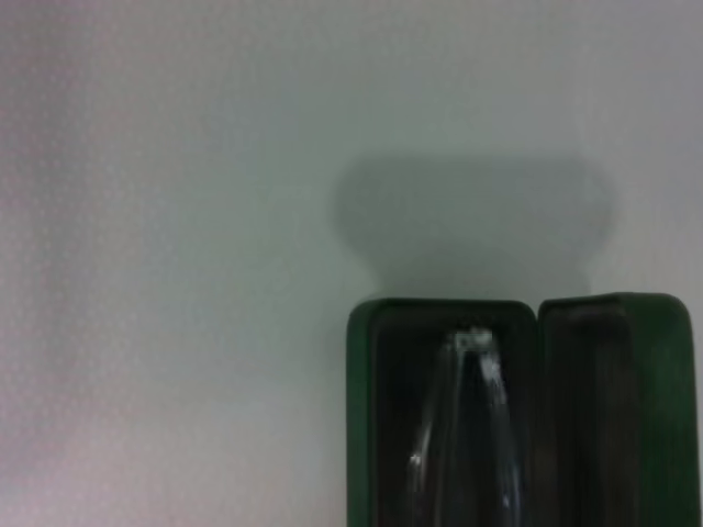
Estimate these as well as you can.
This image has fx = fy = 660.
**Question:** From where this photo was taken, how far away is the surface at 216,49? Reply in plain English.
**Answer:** 20.9 cm, roughly.

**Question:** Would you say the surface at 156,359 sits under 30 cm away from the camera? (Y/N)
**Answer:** Y

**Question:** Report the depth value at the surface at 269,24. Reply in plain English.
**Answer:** The camera is 21.5 cm from the surface at 269,24.

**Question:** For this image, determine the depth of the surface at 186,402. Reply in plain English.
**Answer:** Close to 19.5 cm.

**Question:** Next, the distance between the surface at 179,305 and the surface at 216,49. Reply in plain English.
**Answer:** Approximately 8.1 cm.

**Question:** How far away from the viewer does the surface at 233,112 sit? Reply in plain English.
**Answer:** I'd estimate 20.8 cm.

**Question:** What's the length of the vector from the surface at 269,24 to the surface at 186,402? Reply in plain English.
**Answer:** I'd say 12.1 cm.

